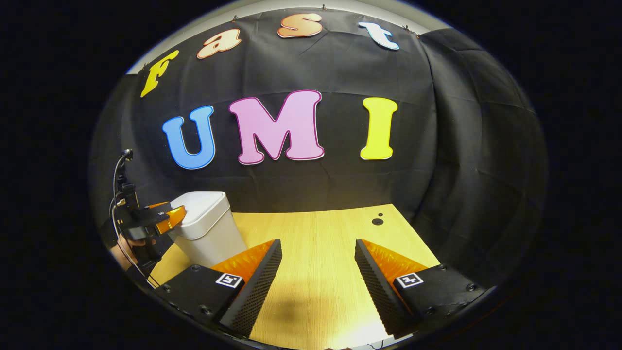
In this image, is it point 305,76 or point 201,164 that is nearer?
point 305,76

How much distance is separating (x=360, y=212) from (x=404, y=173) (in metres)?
0.33

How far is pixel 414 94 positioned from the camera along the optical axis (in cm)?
51.0

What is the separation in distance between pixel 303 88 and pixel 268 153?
12.99 inches

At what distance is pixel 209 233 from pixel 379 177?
0.73 metres

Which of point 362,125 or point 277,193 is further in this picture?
point 277,193

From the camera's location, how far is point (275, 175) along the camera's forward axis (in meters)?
0.66

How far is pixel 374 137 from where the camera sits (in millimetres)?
601

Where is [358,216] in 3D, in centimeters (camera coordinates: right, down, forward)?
(22.8, 20.7, 73.0)

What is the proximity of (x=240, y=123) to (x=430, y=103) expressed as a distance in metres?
0.92

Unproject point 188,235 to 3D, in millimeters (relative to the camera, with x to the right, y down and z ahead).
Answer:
(-296, 149, 253)

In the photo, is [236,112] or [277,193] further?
[277,193]

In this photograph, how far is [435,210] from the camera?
69.9 centimetres

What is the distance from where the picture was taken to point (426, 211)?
2.516 ft

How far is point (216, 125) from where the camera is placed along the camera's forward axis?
52.2cm

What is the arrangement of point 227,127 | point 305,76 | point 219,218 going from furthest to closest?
1. point 227,127
2. point 305,76
3. point 219,218

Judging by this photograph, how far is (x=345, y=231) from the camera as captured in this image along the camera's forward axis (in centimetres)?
62.7

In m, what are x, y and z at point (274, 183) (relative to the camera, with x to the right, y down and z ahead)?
(-0.174, 0.020, 0.673)

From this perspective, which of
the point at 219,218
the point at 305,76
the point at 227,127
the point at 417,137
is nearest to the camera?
the point at 219,218

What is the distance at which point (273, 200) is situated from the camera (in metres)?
0.72

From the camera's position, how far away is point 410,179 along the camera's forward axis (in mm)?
725

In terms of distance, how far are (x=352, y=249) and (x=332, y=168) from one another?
38.6 centimetres

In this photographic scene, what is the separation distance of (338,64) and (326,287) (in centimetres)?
90.4
